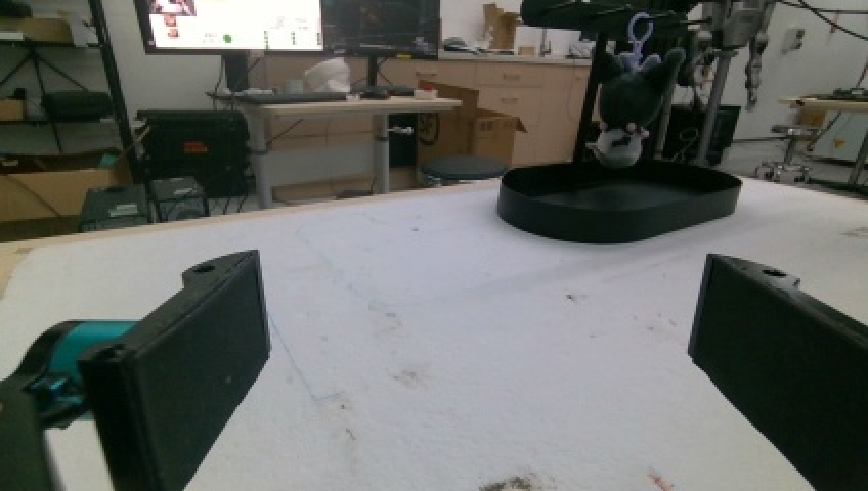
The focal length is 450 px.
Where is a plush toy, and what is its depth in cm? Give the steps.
Location: (637, 84)
Endpoints: (603, 88), (658, 114)
Size in pixels = √((658 − 603)² + (114 − 88)²) = 61 px
Physical size ≈ 6.4 cm
Distance from the camera = focal length × physical size ÷ size in pixels = 450 × 6.4 ÷ 61 = 47.2 cm
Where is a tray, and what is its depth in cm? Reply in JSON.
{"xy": [627, 211], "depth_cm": 36.3}
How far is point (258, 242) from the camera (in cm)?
35.2
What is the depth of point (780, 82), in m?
3.621
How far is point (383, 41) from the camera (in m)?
1.836
